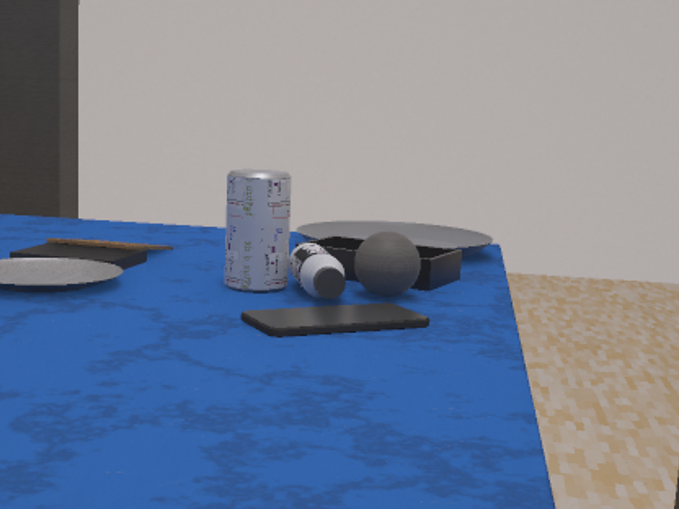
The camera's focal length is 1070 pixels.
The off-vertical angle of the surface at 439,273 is 0 deg.
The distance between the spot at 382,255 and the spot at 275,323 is 19.1 cm.
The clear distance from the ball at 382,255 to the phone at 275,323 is 4.4 cm.
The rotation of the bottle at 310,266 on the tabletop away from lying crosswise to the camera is 78 deg.
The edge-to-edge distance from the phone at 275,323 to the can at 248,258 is 10.4 cm.
